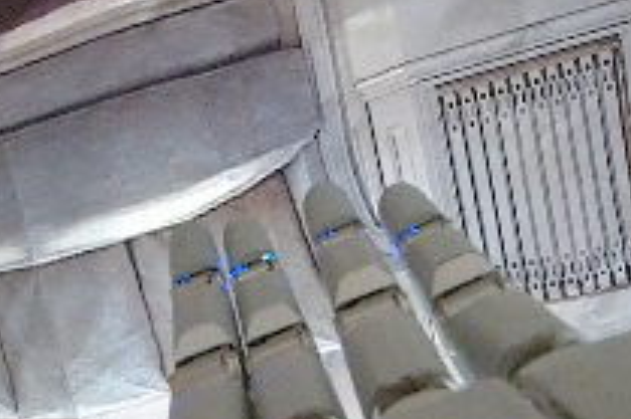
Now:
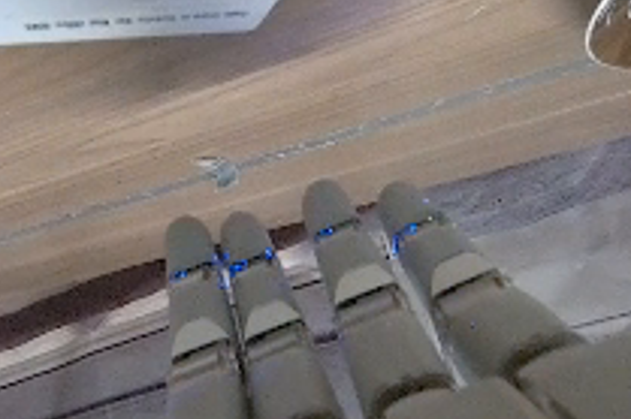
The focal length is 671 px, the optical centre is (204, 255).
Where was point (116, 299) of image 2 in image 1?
[3, 24]
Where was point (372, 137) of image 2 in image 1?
out of view
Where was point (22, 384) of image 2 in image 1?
out of view
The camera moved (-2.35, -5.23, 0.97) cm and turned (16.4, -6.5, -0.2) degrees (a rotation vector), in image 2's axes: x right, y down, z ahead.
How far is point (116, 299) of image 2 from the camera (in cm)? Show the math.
Same point in image 1: (3, 24)
Lens distortion: small, but non-square pixels can throw off triangulation
Estimated depth ≈ 65.8 cm
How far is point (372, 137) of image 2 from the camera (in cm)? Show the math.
Same point in image 1: out of view, so can't triangulate
Estimated depth ≈ 34.8 cm
